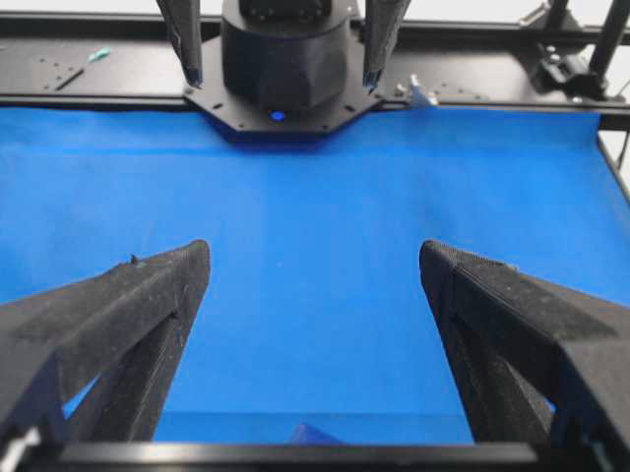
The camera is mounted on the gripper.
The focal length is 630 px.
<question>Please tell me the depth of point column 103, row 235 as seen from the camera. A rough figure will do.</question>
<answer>51 cm</answer>
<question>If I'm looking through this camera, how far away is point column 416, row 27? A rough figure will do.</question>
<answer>74 cm</answer>
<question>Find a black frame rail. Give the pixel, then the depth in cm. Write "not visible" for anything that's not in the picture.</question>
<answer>column 98, row 74, 68 cm</answer>
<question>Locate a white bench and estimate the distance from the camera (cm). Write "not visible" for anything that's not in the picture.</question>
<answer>not visible</answer>
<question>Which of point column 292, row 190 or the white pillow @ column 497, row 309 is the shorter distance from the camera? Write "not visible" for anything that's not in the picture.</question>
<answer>not visible</answer>
